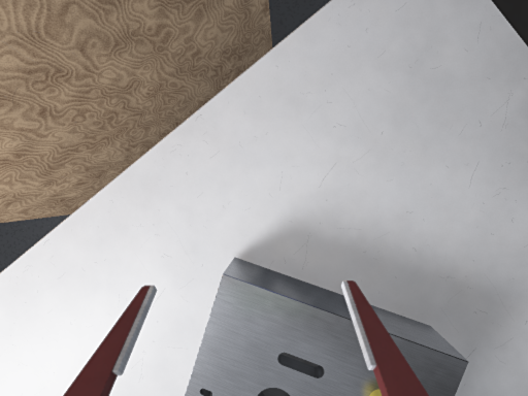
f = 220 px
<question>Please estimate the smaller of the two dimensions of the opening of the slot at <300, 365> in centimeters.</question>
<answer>1.0 centimetres</answer>
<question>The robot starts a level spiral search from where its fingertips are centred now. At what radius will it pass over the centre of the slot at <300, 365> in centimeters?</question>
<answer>8.4 centimetres</answer>
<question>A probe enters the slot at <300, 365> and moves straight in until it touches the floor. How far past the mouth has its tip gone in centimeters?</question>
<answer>1.1 centimetres</answer>
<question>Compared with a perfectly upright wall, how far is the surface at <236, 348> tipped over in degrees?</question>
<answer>90 degrees</answer>
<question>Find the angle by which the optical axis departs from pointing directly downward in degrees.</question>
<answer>6 degrees</answer>
